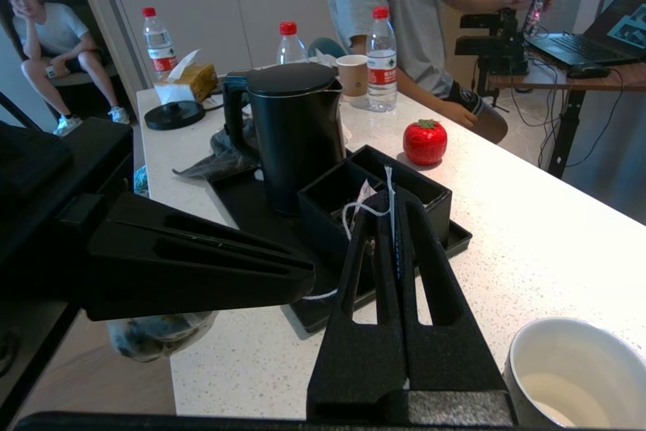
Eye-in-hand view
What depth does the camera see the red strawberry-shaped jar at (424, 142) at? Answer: 63.4 centimeters
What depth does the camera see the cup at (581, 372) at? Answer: 29.7 centimeters
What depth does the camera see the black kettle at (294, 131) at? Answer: 49.3 centimeters
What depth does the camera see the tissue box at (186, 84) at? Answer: 92.1 centimeters
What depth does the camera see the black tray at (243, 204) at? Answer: 60.5 centimeters
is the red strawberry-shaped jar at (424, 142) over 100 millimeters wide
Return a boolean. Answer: false
